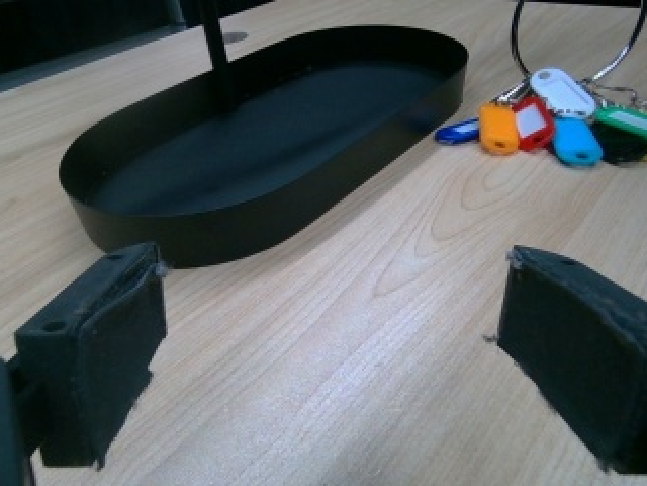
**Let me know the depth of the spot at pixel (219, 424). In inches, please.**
5.7 inches

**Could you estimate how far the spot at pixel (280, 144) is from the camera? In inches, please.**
11.5 inches

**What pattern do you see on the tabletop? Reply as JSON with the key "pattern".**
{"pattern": "wood grain"}

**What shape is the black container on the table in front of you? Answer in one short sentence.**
It is a long oval with straight sides and rounded ends.

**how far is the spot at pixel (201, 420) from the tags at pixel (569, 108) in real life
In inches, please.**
10.5 inches

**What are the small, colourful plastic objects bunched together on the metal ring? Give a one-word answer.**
Tags

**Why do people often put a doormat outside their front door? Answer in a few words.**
To wipe dirt off shoes

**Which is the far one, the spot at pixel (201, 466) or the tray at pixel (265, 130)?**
the tray at pixel (265, 130)

